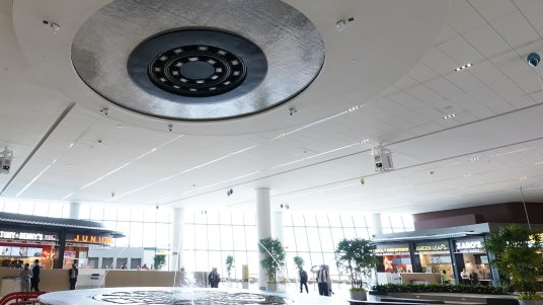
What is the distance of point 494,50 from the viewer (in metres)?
8.30

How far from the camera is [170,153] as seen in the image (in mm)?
13937

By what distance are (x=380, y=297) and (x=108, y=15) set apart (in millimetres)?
13300

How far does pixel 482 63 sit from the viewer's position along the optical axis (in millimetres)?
8776

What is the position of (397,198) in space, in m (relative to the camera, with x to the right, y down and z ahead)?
(8.17, 3.17, 25.42)

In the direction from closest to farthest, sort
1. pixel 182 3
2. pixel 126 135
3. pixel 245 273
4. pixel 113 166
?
1. pixel 182 3
2. pixel 126 135
3. pixel 113 166
4. pixel 245 273

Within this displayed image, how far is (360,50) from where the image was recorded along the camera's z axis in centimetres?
693

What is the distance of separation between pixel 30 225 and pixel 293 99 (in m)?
20.6

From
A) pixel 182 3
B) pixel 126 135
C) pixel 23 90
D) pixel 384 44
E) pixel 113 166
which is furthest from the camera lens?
pixel 113 166

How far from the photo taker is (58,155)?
1315 centimetres

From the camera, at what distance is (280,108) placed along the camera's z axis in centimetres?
914

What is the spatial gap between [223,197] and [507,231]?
594 inches

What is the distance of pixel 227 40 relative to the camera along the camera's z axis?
6551 millimetres

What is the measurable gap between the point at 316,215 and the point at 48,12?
34.3 m

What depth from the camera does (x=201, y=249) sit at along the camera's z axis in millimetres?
30760

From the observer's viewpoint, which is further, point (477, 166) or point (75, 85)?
point (477, 166)

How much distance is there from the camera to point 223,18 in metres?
6.02

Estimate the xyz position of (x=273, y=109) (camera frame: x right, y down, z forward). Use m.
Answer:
(-0.05, -1.05, 9.21)

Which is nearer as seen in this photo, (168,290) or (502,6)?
(502,6)

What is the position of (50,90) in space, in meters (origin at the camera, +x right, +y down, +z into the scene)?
(-5.75, -1.61, 8.48)

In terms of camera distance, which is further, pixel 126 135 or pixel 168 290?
pixel 126 135

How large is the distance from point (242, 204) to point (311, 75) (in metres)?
19.2

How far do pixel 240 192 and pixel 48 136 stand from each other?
12393 mm
